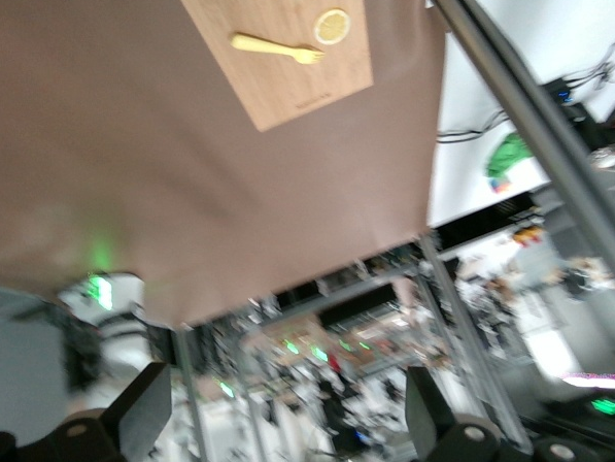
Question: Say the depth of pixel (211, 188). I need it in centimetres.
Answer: It's roughly 93.0 cm from the lens.

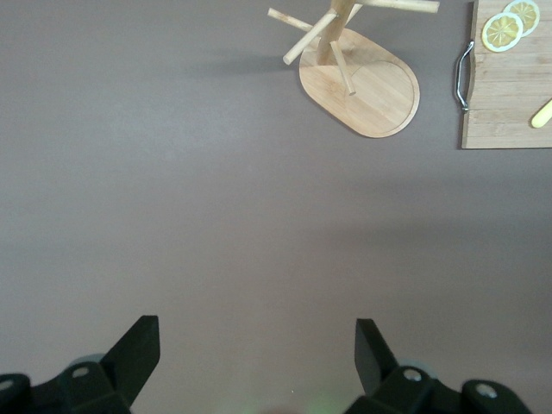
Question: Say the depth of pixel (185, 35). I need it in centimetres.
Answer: It's roughly 57.2 cm from the lens.

